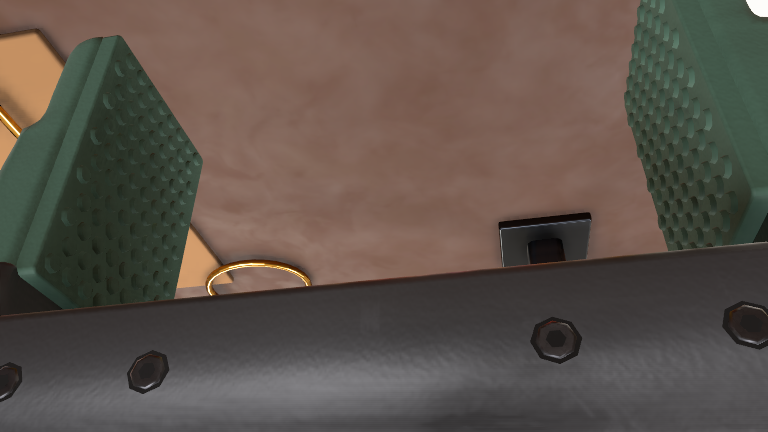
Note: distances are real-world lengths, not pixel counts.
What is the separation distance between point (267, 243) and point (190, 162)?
1.274 ft

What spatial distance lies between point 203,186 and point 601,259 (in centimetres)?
42.5

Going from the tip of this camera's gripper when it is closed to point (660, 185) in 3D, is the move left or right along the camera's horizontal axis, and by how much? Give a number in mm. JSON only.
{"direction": "right", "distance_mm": 48}

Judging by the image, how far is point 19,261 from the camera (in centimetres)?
9.2

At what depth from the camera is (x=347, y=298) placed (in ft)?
0.229

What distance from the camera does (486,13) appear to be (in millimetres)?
339

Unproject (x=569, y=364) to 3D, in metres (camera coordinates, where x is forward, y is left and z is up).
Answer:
(0.061, -0.018, -0.014)

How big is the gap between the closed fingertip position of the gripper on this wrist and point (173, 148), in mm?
48

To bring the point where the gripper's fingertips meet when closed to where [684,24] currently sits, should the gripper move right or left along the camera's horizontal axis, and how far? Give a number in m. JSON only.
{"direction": "right", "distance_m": 0.043}

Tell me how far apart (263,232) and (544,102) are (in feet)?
0.797

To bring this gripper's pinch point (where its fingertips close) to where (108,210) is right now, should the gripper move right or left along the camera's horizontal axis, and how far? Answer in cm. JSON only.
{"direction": "left", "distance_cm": 4.8}

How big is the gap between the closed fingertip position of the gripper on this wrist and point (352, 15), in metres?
0.227

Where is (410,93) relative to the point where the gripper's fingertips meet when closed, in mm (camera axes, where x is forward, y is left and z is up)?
(259, -15, 45)

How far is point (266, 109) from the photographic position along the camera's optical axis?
0.398 m

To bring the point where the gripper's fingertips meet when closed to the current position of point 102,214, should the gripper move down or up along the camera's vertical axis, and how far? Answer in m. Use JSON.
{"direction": "down", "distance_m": 0.029}

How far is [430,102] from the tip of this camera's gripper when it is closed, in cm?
27.0

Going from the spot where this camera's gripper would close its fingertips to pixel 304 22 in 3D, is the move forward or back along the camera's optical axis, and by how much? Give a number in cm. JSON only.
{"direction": "forward", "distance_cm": 21.6}

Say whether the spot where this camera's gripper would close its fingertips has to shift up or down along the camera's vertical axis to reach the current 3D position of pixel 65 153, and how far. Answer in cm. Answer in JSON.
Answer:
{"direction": "down", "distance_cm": 1.9}

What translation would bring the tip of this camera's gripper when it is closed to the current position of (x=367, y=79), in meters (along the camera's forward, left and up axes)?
(0.250, 0.010, 0.052)

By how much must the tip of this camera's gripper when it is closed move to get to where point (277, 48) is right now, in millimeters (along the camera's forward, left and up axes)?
(231, 60, 65)
